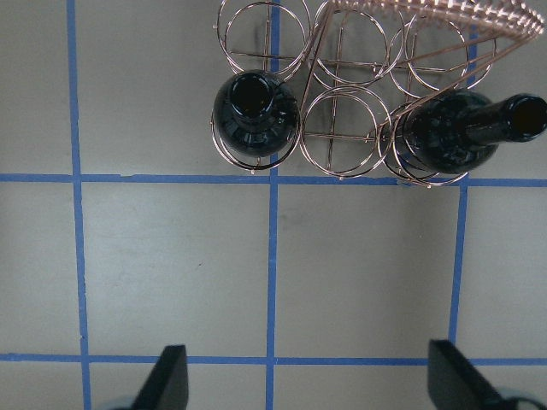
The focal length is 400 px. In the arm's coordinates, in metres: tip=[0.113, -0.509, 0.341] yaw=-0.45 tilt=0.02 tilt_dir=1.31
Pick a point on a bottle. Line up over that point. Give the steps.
Bottle: pixel (255, 111)
Going straight down, the gripper lands at: (287, 232)
Gap right in the picture ≈ -0.023 m
Gap up in the picture ≈ 0.110 m
Picture right, in the arm's axes = (cos(yaw), sin(yaw)) = (cos(-0.45), sin(-0.45)) = (0.900, -0.435)
Picture up, in the arm's axes = (-sin(yaw), cos(yaw)) = (0.435, 0.900)
Move = gap right × picture right + gap up × picture up = -0.023 × (0.900, -0.435) + 0.110 × (0.435, 0.900) = (0.027, 0.109) m
Goal = tip + move = (0.113, -0.509) + (0.027, 0.109) = (0.140, -0.400) m
Length of the move = √(0.027² + 0.109²) = 0.112 m
Lined up to begin with (within 0.02 m)? 0.112 ≥ 0.02, so no
